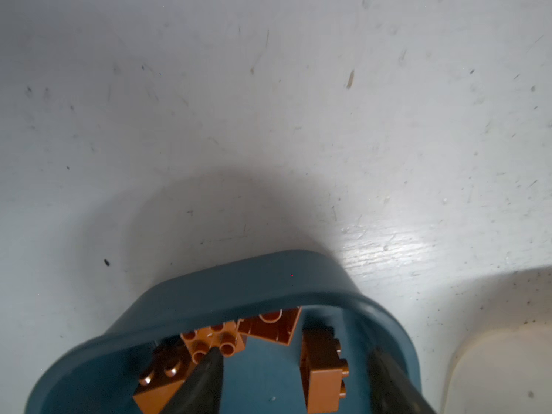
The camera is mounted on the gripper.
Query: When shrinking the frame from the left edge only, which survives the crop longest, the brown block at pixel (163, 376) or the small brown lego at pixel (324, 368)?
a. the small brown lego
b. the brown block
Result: a. the small brown lego
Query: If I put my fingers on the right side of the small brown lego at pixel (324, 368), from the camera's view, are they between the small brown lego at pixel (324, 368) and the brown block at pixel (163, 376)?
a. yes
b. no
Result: b. no
